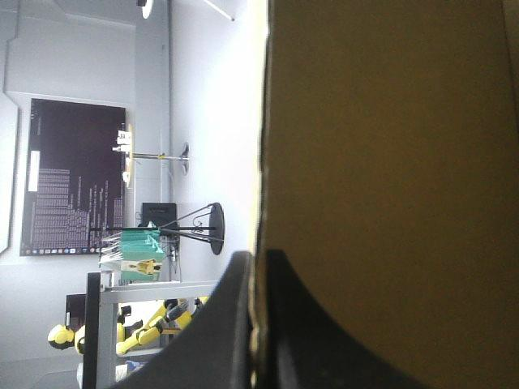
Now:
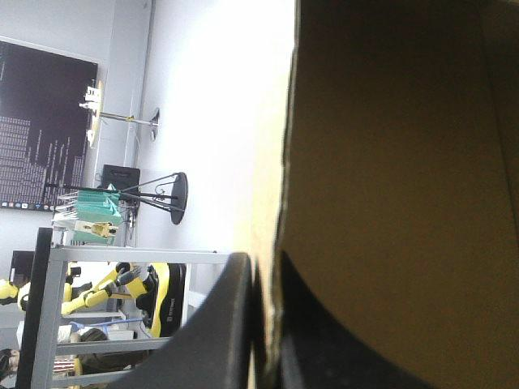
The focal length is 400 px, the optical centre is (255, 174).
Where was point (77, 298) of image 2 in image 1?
[130, 337]
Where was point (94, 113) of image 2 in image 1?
[127, 155]
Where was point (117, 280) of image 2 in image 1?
[166, 316]
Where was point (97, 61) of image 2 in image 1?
[124, 106]
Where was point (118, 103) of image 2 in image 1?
[149, 143]
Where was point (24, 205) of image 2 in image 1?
[72, 250]
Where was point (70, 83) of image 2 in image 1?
[102, 130]
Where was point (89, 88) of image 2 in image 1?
[120, 132]
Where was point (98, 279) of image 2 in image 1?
[148, 317]
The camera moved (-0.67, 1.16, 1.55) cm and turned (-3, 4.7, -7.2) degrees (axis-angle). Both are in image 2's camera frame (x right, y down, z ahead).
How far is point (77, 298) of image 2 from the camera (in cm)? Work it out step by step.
Same point in image 1: (130, 337)
Lens distortion: small
Without the rotation = (130, 337) rotated by (3, -4.7, 7.2) degrees = (77, 299)
Parallax in y = 299 − 298 = 1 px, too small to triangulate
Depth ≈ 270.4 cm
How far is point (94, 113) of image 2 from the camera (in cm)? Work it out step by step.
Same point in image 1: (127, 155)
Lens distortion: small
Without the rotation = (127, 155) rotated by (3, -4.7, 7.2) degrees = (94, 114)
Parallax in y = 114 − 113 = 1 px, too small to triangulate
Depth ≈ 423.6 cm
